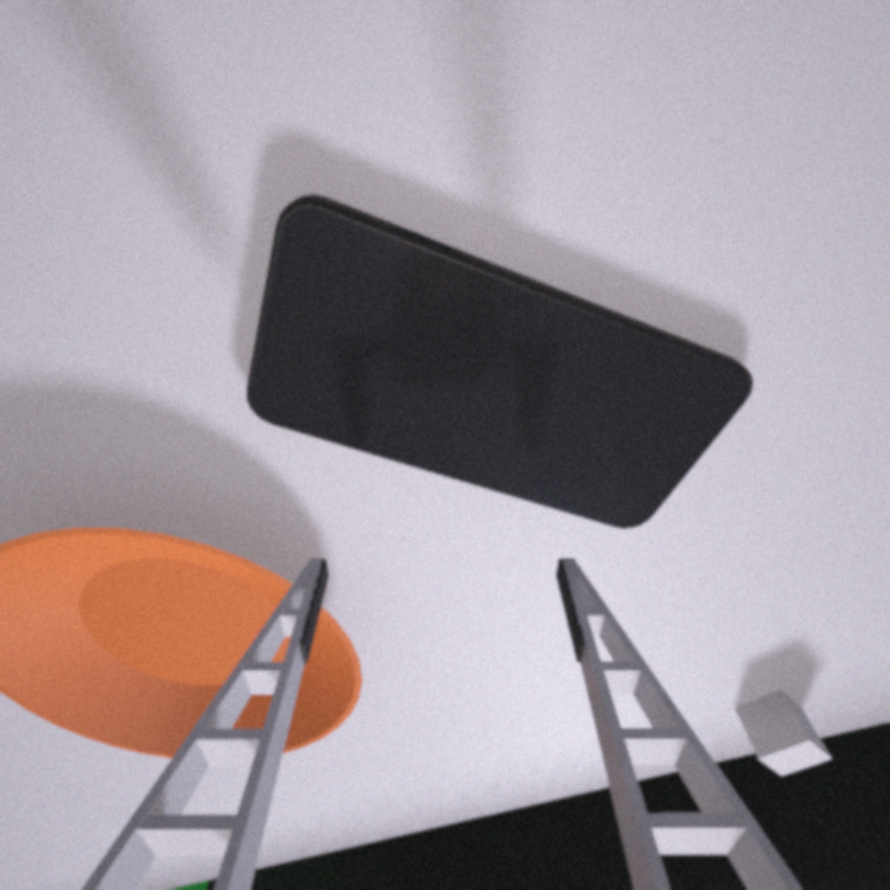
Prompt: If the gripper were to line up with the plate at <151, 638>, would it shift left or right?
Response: Left.

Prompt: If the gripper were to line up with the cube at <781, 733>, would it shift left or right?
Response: Right.

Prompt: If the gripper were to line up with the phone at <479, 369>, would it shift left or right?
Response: Right.

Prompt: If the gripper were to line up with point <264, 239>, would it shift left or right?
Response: Left.

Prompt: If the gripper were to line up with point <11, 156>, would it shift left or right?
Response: Left.

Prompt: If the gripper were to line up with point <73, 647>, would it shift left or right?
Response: Left.

